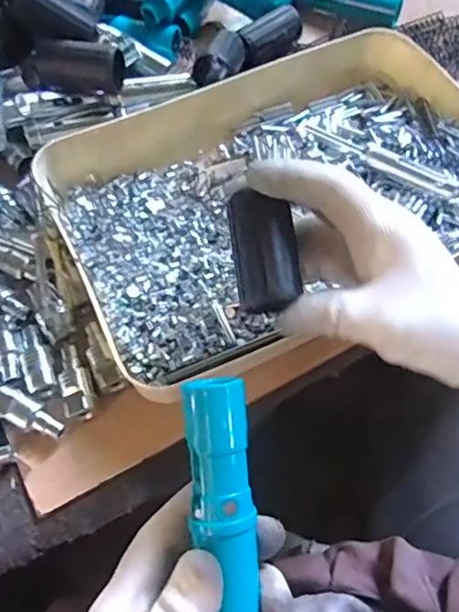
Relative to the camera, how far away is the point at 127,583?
0.26 m

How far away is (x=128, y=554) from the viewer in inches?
10.62

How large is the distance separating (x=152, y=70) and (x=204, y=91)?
8.7 centimetres

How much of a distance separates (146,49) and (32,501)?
1.281 ft

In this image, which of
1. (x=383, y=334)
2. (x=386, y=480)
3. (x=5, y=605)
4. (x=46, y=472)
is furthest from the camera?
(x=386, y=480)

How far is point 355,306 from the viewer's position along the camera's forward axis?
271mm

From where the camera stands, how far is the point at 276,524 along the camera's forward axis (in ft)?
0.86

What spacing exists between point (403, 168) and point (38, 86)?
0.997 feet

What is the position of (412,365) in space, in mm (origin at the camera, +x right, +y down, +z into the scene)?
(95, 31, 282)

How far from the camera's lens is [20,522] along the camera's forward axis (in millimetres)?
354

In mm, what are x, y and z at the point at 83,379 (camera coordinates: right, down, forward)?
(-97, 50, 375)

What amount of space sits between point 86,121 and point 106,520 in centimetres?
30.9

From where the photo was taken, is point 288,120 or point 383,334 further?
point 288,120

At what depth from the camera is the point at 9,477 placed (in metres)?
0.37

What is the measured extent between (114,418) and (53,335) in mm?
74

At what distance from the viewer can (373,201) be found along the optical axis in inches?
10.91

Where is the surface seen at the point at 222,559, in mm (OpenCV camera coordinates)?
(-3, 112, 242)

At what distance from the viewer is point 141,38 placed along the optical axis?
0.53 meters

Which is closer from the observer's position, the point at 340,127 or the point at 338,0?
the point at 340,127

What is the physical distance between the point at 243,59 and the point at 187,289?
0.812ft

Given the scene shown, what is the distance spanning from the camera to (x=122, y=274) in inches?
15.63

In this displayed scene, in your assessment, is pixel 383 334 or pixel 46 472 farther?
pixel 46 472

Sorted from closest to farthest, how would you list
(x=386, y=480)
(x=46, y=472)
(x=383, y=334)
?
(x=383, y=334), (x=46, y=472), (x=386, y=480)
